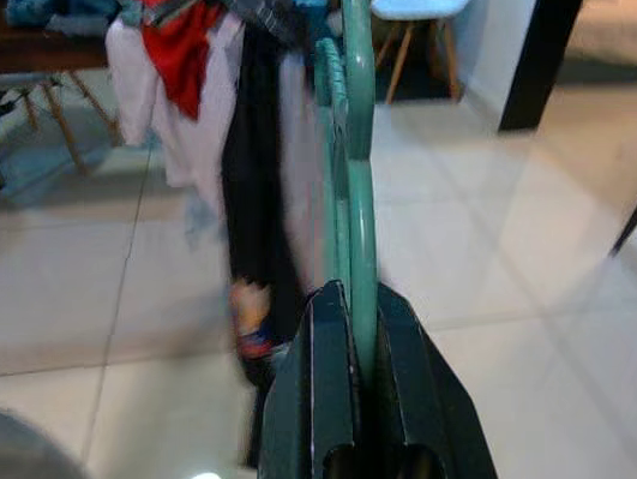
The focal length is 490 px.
Prompt: Compute the depth of the point at (575,367) in camera coordinates.
Options: 72 inches | 41 inches | 224 inches | 127 inches
Response: 41 inches

Prompt: How far away from the viewer does the point at (349,413) sit?
Options: 3 inches | 11 inches | 7 inches | 4 inches
Response: 3 inches

Prompt: Need depth of the point at (610,405) from the camera.
Options: 74 inches | 144 inches | 20 inches | 38 inches
Response: 38 inches

Prompt: What is the distance between the camera and the point at (630,456)?
Options: 215 inches | 35 inches | 64 inches | 117 inches
Response: 35 inches

Prompt: Work out how far the point at (463,419) is from the camera's viewpoint.
Options: 3 inches | 1 inch
Response: 3 inches

Prompt: Is the gap between the camera and the point at (582,354) smaller than 30 inches?
Options: Yes | No
Response: No

Prompt: Check whether the distance from the camera to the point at (469,475) is below 4.1 inches.
Options: No | Yes
Response: Yes

